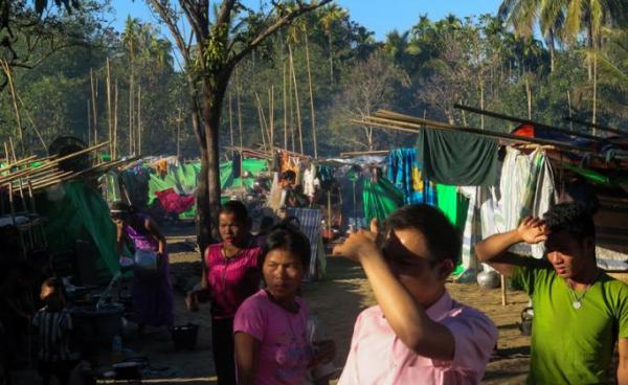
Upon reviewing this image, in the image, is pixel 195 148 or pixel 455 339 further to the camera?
pixel 195 148

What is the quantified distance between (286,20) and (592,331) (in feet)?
40.8

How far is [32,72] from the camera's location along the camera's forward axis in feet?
206

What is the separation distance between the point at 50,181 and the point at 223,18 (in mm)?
4139

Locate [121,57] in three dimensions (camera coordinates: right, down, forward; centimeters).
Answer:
(-1293, -913, 6475)

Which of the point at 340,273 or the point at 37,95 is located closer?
the point at 340,273

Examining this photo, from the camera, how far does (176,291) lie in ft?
53.5

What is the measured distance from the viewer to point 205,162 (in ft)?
57.5

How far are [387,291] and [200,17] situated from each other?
585 inches

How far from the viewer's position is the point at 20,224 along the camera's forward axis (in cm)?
1168

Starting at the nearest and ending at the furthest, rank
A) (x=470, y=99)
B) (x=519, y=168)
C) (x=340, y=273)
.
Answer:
(x=519, y=168) → (x=340, y=273) → (x=470, y=99)

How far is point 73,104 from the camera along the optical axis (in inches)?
2314

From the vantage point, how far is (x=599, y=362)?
12.7ft

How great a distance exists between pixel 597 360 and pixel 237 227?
8.69ft

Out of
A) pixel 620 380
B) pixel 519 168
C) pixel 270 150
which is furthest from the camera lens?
pixel 270 150

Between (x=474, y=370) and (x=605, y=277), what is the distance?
1388mm

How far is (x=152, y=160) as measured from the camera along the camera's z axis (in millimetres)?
41125

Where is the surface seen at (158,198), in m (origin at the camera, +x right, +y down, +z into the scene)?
(-5.55, 0.21, 34.34)

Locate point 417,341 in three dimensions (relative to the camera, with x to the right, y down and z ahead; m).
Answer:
(0.26, 0.38, 2.45)

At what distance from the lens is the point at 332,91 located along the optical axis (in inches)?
2178

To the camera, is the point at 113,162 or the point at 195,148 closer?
the point at 113,162

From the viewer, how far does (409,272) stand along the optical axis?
8.49 ft

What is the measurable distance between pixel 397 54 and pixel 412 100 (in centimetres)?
308
